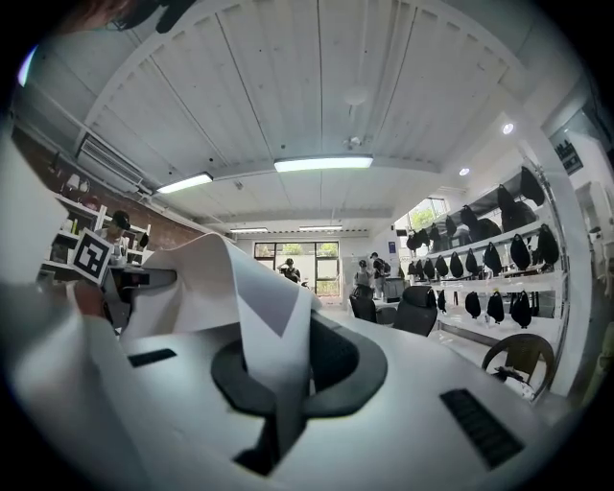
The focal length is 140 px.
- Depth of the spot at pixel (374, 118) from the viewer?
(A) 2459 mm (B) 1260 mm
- (B)
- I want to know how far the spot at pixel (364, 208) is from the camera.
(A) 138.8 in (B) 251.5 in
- (A)
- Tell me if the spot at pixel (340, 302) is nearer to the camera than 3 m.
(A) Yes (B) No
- (B)
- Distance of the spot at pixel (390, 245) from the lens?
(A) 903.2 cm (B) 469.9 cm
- (B)
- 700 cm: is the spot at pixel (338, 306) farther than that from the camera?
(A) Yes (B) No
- (B)
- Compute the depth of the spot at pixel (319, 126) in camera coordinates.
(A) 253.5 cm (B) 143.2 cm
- (B)
